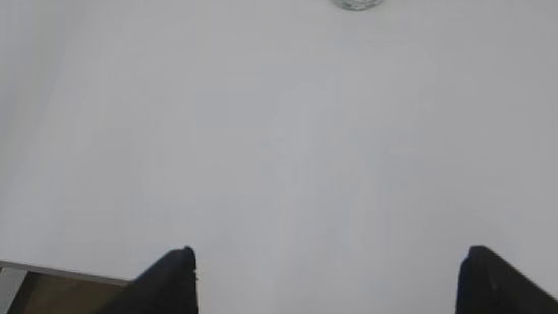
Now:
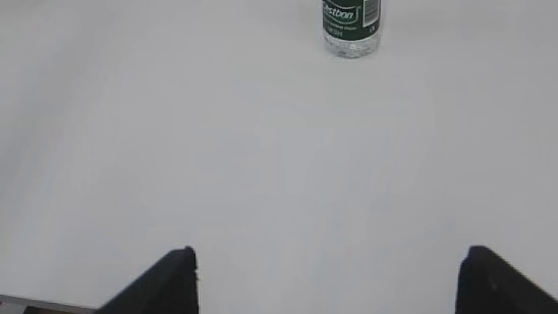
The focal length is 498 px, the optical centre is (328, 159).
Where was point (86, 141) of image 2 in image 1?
[80, 99]
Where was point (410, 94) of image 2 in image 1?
[418, 50]
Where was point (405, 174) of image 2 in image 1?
[410, 138]
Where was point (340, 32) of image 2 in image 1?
out of view
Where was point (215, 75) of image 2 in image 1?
[213, 29]
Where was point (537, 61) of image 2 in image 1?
[554, 15]
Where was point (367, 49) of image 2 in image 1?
[373, 0]
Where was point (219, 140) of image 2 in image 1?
[217, 99]
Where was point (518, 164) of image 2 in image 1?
[529, 128]
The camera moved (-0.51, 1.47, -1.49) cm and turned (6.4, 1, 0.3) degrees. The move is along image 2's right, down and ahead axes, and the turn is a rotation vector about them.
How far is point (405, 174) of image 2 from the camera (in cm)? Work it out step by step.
Same point in image 1: (410, 138)
Lens distortion: small
Corrected for the turn = (410, 138) rotated by (-6.4, -1, -0.3) degrees = (401, 193)
Disparity in y = 193 - 174 = 19 px
Pixels from centre = 193 - 159 = 34 px
Depth = (focal length · move down - pixels from centre · move ahead) / disparity = (498 · 1.47 - 34 · (-1.49)) / 19 = (732.06 - (-50.66)) / 19 = 782.72 / 19 = 41.2 cm
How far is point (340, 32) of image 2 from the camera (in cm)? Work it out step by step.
Same point in image 1: out of view, so can't triangulate
Estimated depth ≈ 48.1 cm
